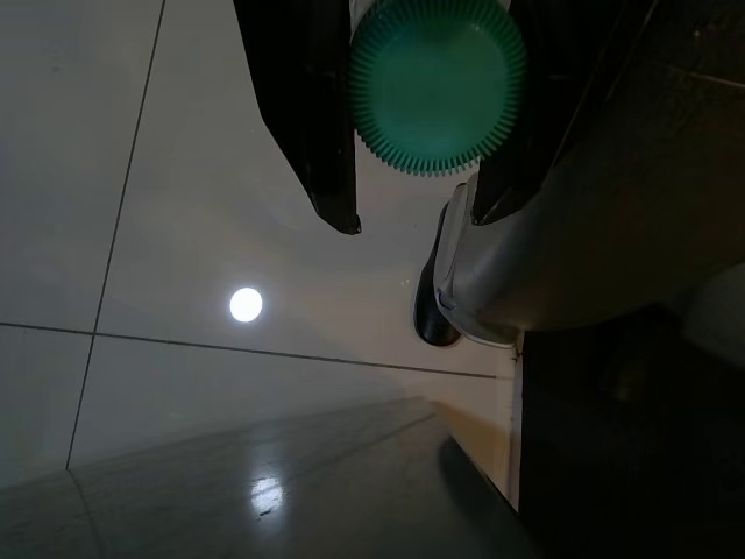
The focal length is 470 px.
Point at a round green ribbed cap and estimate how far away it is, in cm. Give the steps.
Position in the image: (435, 64)
Edges: (349, 87), (522, 87)
Apparent size = 522 - 349 = 173 px
Real size ≈ 2.8 cm
Distance = focal length × real size / apparent size = 470 × 2.8 / 173 = 7.6 cm
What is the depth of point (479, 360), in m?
0.63
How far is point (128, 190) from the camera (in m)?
0.62
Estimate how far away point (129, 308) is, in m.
0.61
